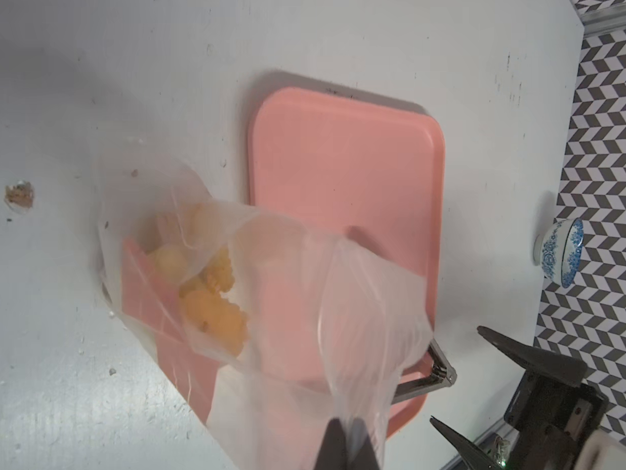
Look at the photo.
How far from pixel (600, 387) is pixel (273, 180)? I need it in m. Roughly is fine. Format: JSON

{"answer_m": 0.80}

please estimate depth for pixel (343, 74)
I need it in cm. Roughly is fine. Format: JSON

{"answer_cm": 28}

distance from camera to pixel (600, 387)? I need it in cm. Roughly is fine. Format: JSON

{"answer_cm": 66}

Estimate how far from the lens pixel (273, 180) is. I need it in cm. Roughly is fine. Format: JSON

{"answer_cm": 24}

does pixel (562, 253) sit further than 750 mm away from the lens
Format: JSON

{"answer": false}

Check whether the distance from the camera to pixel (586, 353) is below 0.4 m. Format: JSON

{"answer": false}

